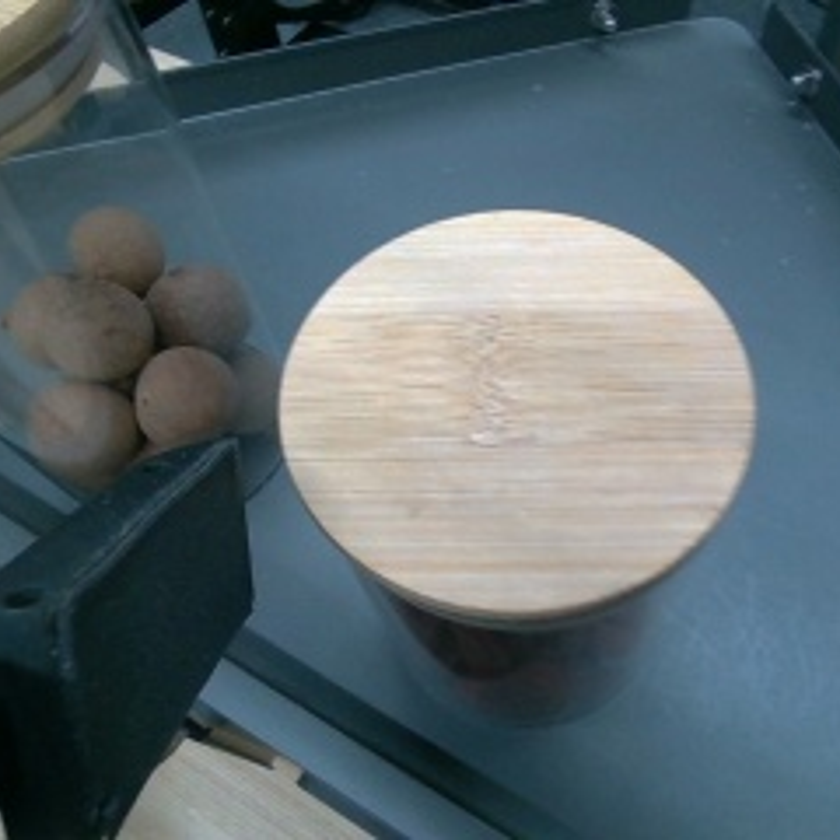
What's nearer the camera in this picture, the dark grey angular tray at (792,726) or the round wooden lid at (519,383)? The round wooden lid.
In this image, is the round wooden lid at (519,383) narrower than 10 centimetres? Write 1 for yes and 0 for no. 1
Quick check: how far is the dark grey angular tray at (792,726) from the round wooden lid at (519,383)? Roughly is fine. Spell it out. Eleven centimetres.
